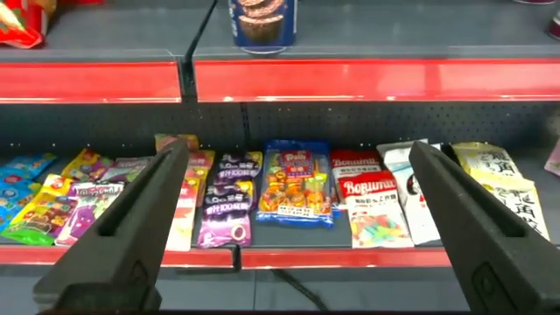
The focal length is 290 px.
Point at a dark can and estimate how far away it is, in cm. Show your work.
Location: (263, 17)
Opposite edges: (232, 27), (296, 27)
Apparent size = 296 - 232 = 64 px
Actual size ~ 6.2 cm
Depth = focal length * actual size / apparent size = 290 * 6.2 / 64 = 28.1 cm
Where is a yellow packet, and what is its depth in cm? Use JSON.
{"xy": [483, 157], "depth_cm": 72.6}
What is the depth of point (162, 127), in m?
0.74
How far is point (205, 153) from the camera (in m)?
0.75
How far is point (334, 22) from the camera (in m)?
0.33
